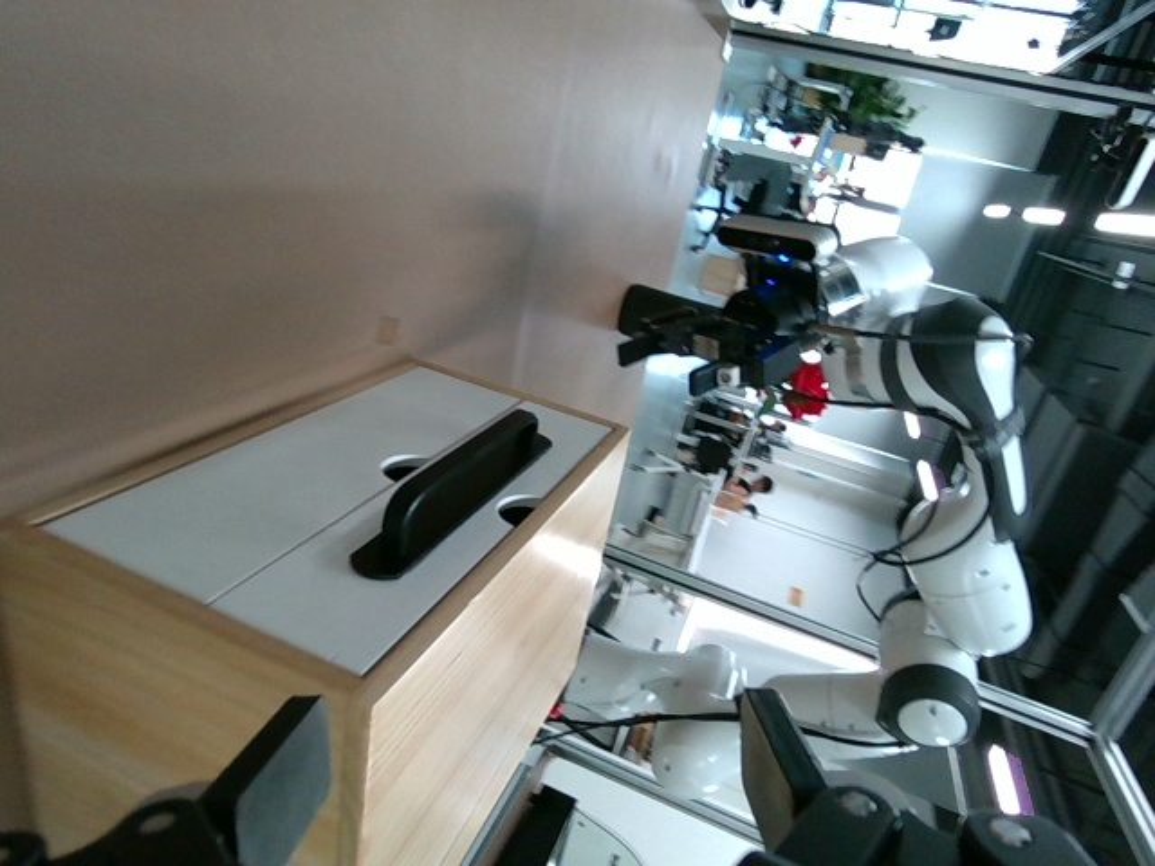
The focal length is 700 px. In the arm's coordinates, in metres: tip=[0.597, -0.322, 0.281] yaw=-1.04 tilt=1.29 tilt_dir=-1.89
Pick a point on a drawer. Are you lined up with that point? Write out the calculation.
Drawer: at (345, 623)
Going straight down, the gripper lands: left of the image
Error right in the image ~ 0.031 m
Error up in the image ~ -0.121 m
Image right, in the arm's axes = (cos(yaw), sin(yaw)) = (cos(-1.04), sin(-1.04)) = (0.506, -0.862)
Image up, in the arm's axes = (-sin(yaw), cos(yaw)) = (0.862, 0.506)
Move = error right * image right + error up * image up = 0.031 * (0.506, -0.862) + (-0.121) * (0.862, 0.506) = (-0.089, -0.088) m
Goal = tip + move = (0.597, -0.322) + (-0.089, -0.088) = (0.508, -0.410) m
Length of the move = sqrt((-0.089)**2 + (-0.088)**2) = 0.125 m
Lined up (within 0.02 m)? 0.125 >= 0.02, so no
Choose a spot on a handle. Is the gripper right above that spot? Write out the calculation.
Handle: at (443, 491)
Going straight down, the gripper lands: left of the image
Error right in the image ~ 0.119 m
Error up in the image ~ -0.141 m
Image right, in the arm's axes = (cos(yaw), sin(yaw)) = (cos(-1.04), sin(-1.04)) = (0.506, -0.862)
Image up, in the arm's axes = (-sin(yaw), cos(yaw)) = (0.862, 0.506)
Move = error right * image right + error up * image up = 0.119 * (0.506, -0.862) + (-0.141) * (0.862, 0.506) = (-0.061, -0.174) m
Goal = tip + move = (0.597, -0.322) + (-0.061, -0.174) = (0.536, -0.496) m
Length of the move = sqrt((-0.061)**2 + (-0.174)**2) = 0.184 m
Lined up (within 0.02 m)? 0.184 >= 0.02, so no
